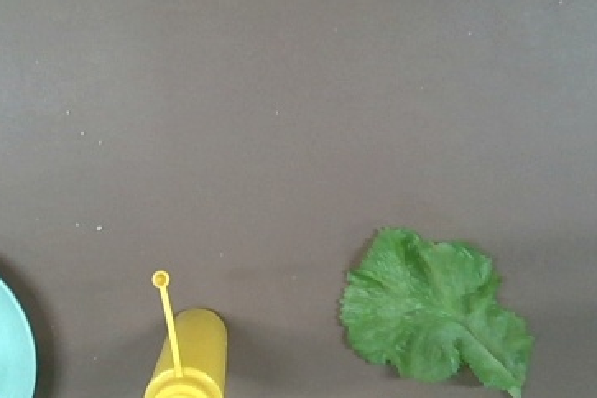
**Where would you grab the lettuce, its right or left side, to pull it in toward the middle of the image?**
Left

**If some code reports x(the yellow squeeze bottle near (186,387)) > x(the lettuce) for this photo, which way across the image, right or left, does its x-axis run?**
Left

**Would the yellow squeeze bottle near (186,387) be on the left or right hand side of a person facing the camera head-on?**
Right

